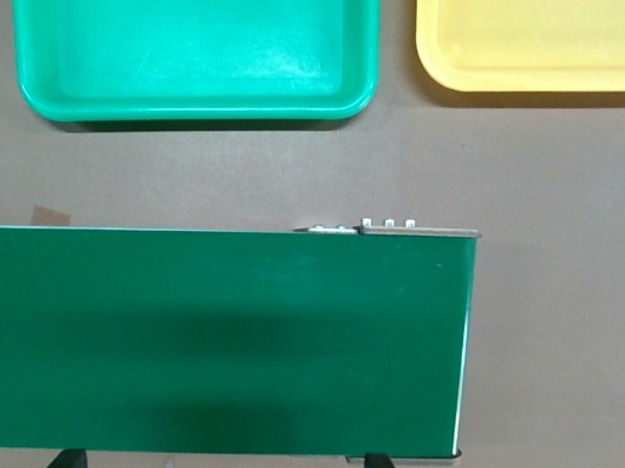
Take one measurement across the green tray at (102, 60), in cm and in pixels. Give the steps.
True span: about 25.0 cm
Edge pixels: (17, 60), (376, 60)
Span in the image = 376 - 17 = 359 px
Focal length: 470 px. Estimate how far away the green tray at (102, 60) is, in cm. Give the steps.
Depth = focal length * true span / span in the image = 470 * 25.0 / 359 = 32.7 cm
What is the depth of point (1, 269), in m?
0.298
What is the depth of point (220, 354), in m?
0.306
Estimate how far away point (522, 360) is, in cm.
38.1
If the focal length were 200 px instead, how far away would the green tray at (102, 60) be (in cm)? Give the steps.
Depth = focal length * true span / span in the image = 200 * 25.0 / 359 = 13.9 cm
